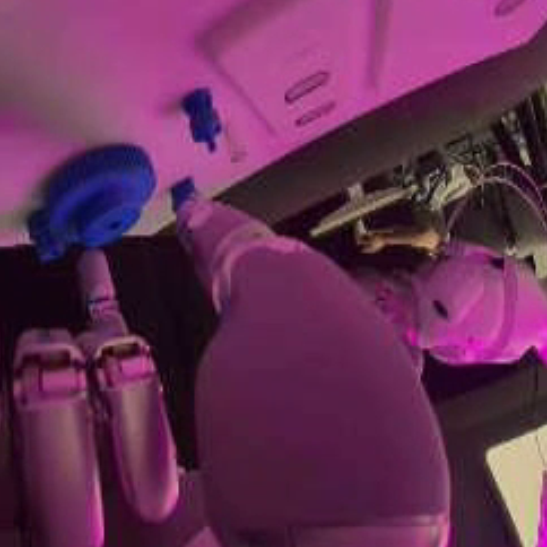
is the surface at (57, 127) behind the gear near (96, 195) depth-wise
No
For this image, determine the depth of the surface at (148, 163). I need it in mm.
The depth is 139 mm.
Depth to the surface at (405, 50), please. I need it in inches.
5.8 in.
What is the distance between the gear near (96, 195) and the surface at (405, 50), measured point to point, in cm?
Close to 17.3 cm.
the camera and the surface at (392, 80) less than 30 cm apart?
Yes
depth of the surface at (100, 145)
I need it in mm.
Looks like 117 mm.
